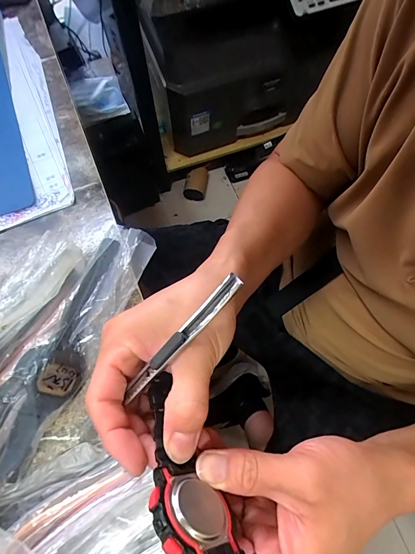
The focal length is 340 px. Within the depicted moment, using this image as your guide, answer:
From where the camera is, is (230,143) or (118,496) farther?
(230,143)

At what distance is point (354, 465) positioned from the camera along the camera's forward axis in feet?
0.641

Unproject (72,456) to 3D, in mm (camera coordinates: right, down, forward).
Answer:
(-112, 149, 278)

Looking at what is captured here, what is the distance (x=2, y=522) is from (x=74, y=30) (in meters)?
1.063

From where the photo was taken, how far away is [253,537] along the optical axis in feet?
0.637

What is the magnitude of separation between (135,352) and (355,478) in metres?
0.148

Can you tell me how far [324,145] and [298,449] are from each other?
268mm

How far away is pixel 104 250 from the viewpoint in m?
0.332

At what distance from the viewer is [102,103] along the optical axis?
2.560 feet

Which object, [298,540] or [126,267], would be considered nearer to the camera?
[298,540]

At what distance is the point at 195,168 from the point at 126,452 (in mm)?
1046

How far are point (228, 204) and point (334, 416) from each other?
836 millimetres

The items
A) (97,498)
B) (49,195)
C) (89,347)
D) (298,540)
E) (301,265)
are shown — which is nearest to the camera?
(298,540)

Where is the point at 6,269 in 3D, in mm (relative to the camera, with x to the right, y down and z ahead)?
(-197, -8, 328)

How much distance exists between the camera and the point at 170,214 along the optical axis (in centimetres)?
118.1

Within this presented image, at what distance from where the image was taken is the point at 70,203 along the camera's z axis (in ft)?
1.170

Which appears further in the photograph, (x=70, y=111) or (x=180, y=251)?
(x=180, y=251)

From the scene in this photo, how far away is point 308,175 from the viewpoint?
370mm

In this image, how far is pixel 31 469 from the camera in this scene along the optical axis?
0.285 metres

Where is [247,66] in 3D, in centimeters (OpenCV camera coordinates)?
(10.5, -54.7, 87.0)

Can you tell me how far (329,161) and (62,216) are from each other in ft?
0.914

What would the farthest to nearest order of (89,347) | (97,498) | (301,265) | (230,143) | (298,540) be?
(230,143)
(301,265)
(89,347)
(97,498)
(298,540)

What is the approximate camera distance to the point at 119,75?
924 mm
